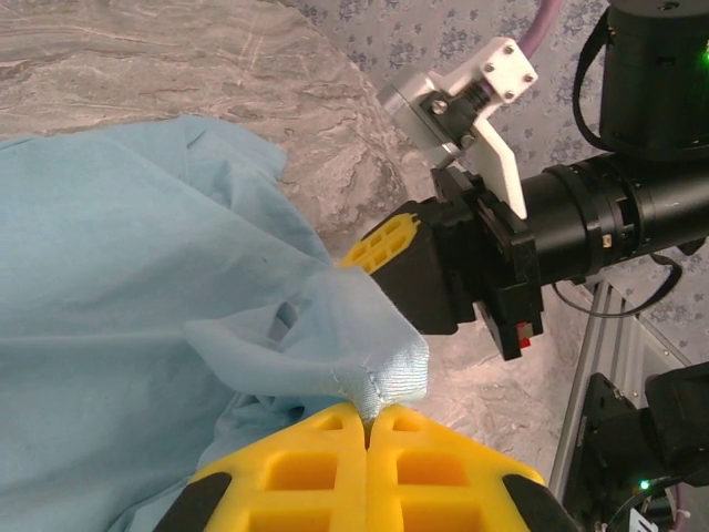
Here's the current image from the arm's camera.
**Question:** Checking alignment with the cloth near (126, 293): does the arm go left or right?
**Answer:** left

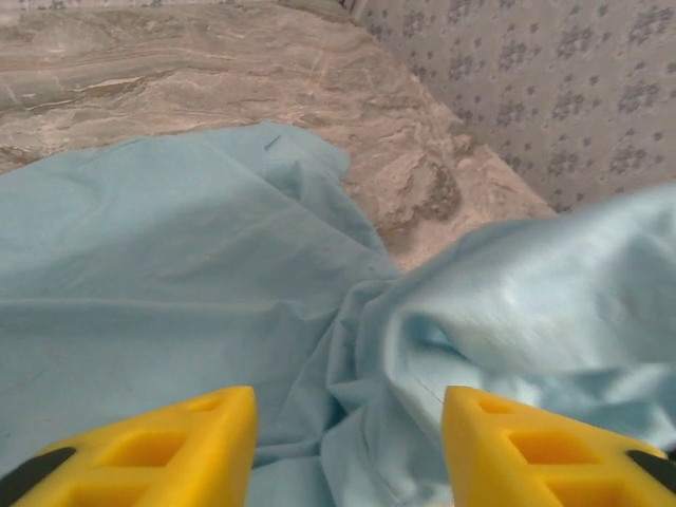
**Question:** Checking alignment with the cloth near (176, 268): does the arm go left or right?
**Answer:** left

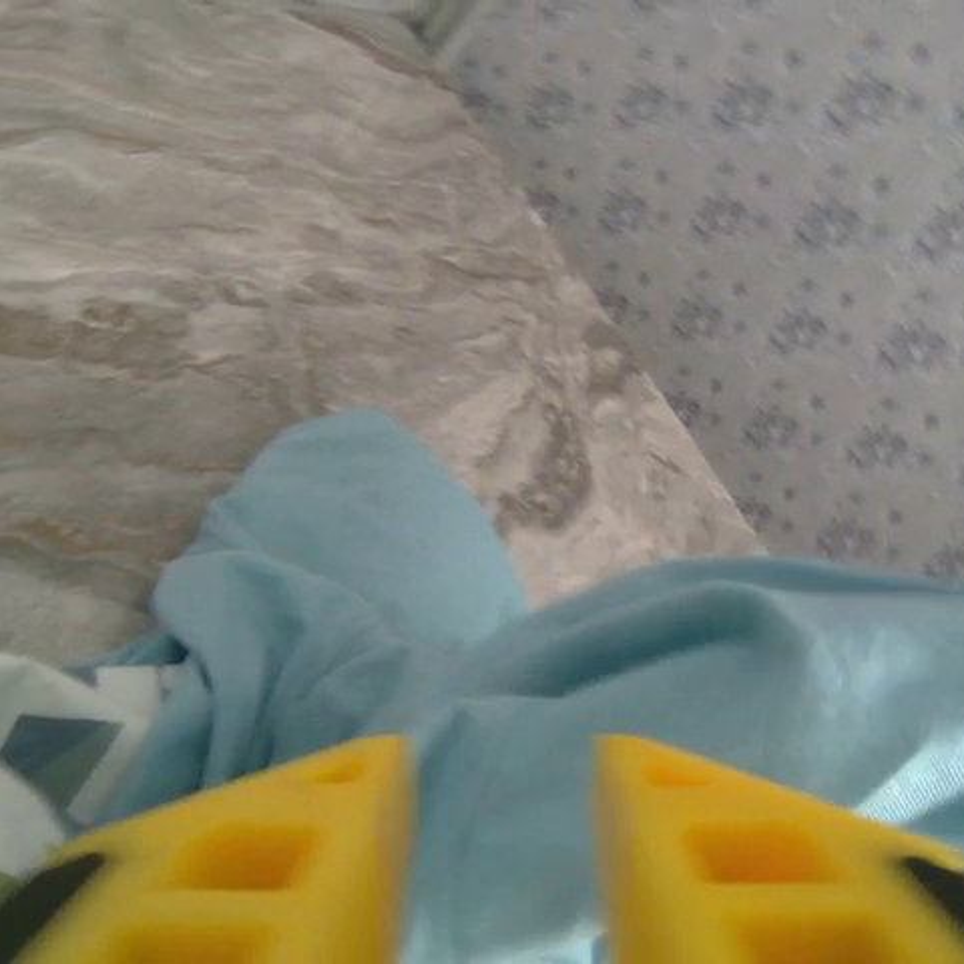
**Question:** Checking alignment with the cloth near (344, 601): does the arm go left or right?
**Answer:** left

